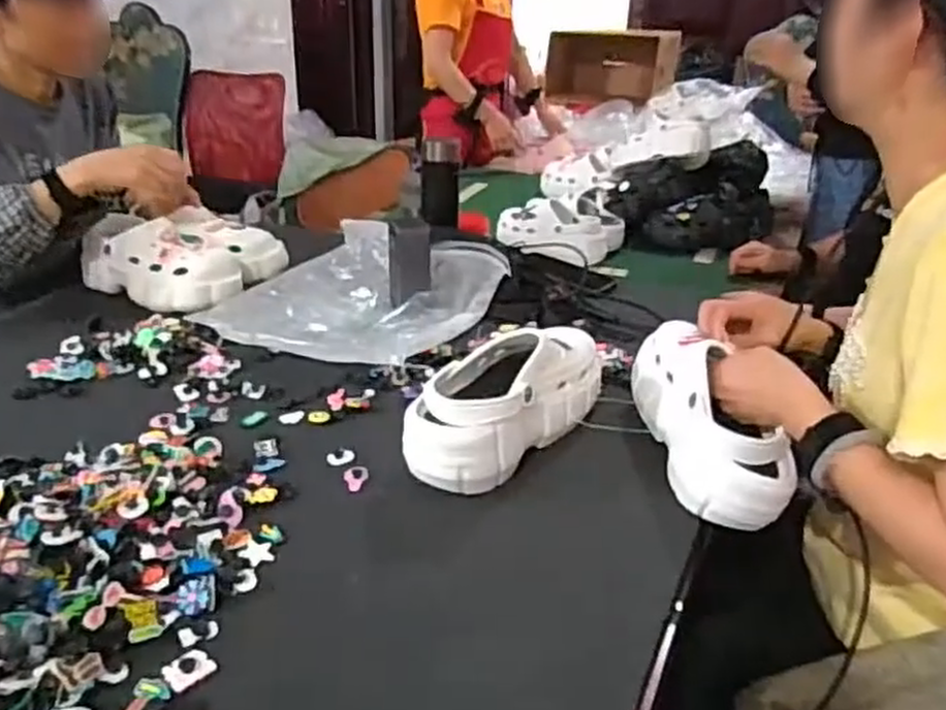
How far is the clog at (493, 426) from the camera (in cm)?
80.2
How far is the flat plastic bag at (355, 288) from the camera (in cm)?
109.8
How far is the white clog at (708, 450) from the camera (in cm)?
78.4
